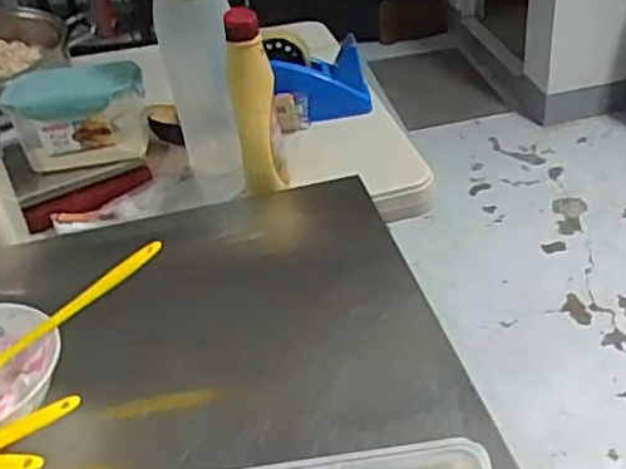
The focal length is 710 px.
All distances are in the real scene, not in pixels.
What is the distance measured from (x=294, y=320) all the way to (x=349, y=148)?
372 millimetres

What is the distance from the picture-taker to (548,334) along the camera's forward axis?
1603 millimetres

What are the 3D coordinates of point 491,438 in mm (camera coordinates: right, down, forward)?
(128, 147, 502)

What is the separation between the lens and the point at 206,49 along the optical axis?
90.8 cm

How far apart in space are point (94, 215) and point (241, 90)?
223 millimetres

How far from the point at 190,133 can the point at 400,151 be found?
0.280 meters

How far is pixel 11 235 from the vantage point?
0.789m

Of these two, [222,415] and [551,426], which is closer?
[222,415]

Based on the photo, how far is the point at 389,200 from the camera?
863mm

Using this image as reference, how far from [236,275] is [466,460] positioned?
0.323 meters

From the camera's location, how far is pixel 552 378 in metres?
1.493

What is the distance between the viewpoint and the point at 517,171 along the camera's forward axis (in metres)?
2.115

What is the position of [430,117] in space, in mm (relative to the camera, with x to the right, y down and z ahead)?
(402, -400, 2374)

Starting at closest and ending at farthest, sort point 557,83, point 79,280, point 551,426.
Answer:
point 79,280, point 551,426, point 557,83

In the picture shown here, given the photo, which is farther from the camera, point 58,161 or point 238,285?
point 58,161

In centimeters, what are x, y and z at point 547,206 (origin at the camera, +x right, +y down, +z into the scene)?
(67.8, -8.0, 197.5)

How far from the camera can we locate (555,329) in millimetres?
1609

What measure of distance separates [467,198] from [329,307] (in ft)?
4.760

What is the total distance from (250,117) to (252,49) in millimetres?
75

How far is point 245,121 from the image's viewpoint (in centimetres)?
80.9

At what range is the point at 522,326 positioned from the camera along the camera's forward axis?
5.353 feet

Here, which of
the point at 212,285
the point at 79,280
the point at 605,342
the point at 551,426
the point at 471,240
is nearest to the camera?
the point at 212,285
